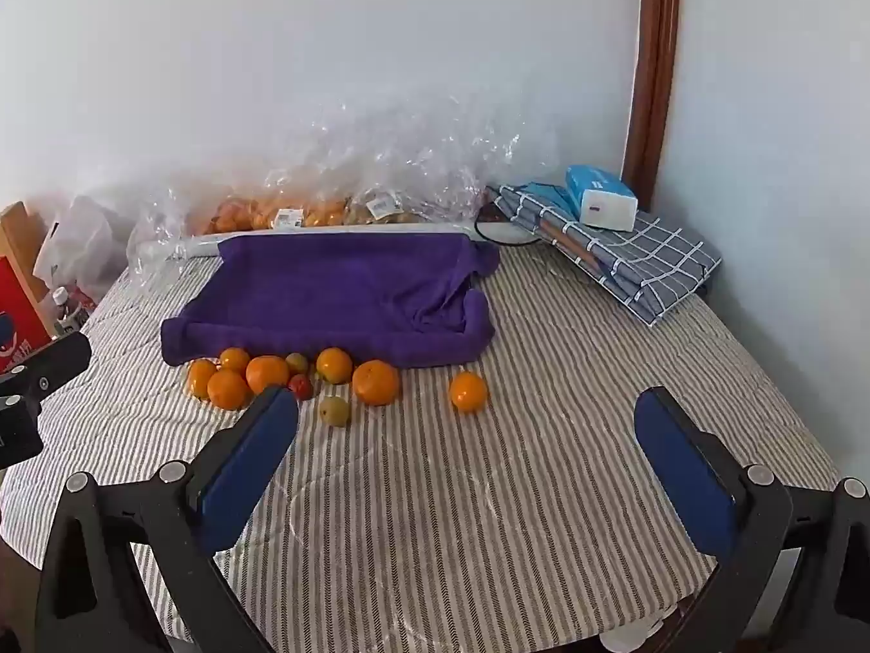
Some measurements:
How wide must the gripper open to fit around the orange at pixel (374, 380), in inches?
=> around 1.7 inches
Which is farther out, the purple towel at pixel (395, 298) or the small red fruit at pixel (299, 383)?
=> the purple towel
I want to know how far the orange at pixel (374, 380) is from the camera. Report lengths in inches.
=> around 12.9 inches
